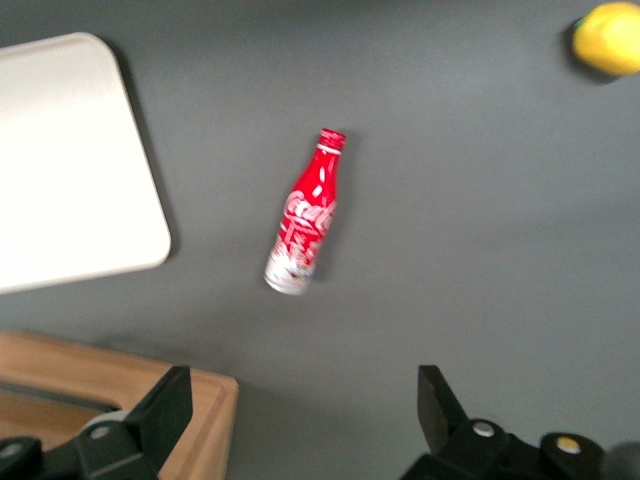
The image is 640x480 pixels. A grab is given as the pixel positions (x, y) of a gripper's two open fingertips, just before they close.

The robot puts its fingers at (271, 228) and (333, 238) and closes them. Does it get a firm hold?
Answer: Yes

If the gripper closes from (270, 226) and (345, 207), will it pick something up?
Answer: Yes

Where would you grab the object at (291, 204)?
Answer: [[278, 201], [339, 221]]

